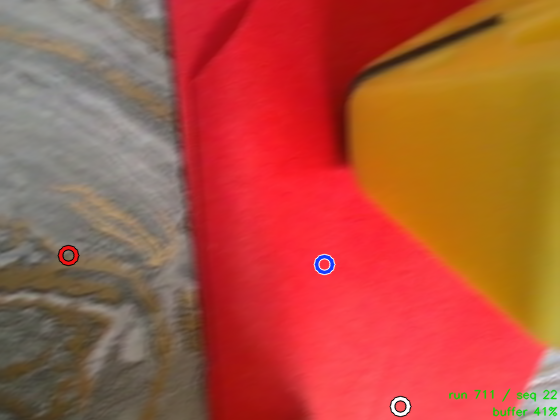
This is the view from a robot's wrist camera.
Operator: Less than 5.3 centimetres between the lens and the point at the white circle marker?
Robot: No
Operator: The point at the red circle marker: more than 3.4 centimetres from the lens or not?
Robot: Yes
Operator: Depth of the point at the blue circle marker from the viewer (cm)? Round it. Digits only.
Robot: 9
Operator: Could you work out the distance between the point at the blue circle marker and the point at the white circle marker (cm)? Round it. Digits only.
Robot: 4
